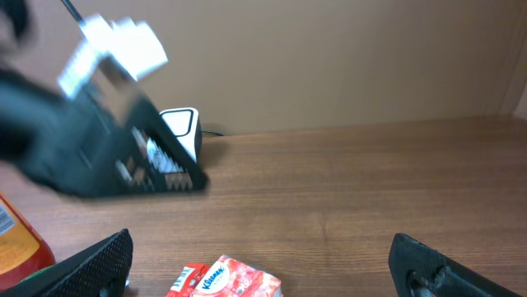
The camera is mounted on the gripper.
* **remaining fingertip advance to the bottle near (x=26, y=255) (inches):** 5
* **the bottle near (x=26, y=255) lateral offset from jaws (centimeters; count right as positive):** -24
